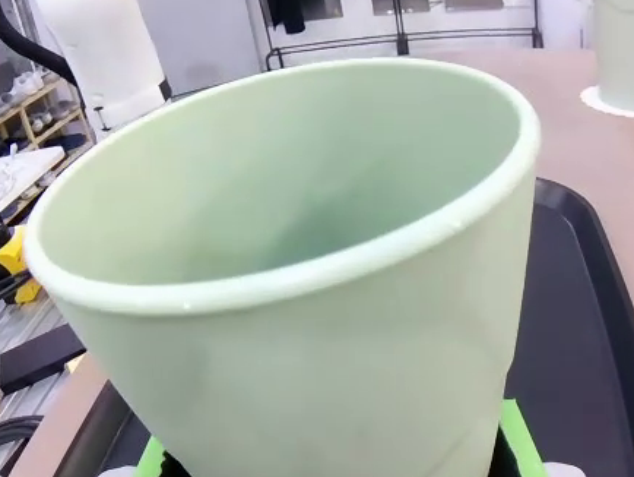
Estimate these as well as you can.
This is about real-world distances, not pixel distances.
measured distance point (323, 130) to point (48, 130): 301 centimetres
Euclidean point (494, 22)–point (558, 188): 361 centimetres
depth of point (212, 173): 12 centimetres
